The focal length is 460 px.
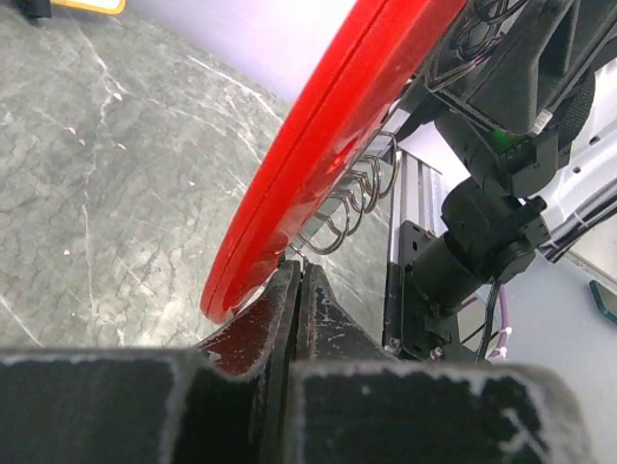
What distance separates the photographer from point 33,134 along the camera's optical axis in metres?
0.36

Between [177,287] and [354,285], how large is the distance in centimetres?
17.2

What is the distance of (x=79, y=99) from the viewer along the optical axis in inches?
16.48

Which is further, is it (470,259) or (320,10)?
(320,10)

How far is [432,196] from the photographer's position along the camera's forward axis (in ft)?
2.16

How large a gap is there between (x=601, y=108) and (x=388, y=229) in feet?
0.92

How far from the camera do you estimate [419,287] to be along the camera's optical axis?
0.46 meters

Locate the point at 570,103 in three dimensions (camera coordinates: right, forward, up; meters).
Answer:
(0.149, 0.254, 0.073)

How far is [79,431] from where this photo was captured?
3.2cm

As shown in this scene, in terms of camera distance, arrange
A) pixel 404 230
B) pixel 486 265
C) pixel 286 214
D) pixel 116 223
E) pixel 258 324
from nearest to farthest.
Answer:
pixel 286 214 → pixel 258 324 → pixel 116 223 → pixel 486 265 → pixel 404 230

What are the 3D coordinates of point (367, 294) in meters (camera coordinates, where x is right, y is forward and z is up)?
(0.056, 0.439, -0.059)

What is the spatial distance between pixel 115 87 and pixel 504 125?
41.6 centimetres

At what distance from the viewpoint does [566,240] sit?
70.7 cm

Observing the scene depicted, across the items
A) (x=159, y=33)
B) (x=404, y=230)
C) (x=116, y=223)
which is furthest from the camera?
(x=159, y=33)

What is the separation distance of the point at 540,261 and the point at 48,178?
0.66 m

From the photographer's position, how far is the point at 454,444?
31mm

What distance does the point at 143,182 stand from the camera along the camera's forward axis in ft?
1.28

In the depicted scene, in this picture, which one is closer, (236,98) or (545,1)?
(545,1)

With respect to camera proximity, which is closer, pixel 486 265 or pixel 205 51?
pixel 486 265

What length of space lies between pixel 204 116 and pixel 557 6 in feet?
1.52

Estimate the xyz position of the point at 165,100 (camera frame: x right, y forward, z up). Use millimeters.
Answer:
(-150, 486, 138)

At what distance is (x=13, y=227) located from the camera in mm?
304

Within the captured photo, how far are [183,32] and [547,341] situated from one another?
0.64 m
